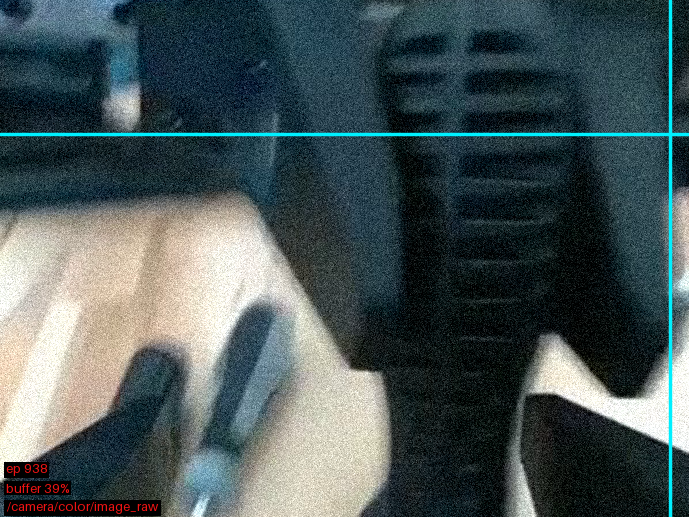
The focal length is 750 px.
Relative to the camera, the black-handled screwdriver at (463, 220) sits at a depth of eight centimetres.
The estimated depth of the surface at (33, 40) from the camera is fifteen centimetres.
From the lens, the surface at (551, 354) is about thirty-four centimetres away.
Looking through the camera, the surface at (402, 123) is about nine centimetres away.
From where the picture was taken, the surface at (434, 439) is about nine centimetres away.
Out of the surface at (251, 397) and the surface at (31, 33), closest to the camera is the surface at (31, 33).
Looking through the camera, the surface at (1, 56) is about fifteen centimetres away.
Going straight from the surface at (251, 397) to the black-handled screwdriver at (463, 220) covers twenty-three centimetres.
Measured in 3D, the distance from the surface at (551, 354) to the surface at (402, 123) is twenty-seven centimetres.
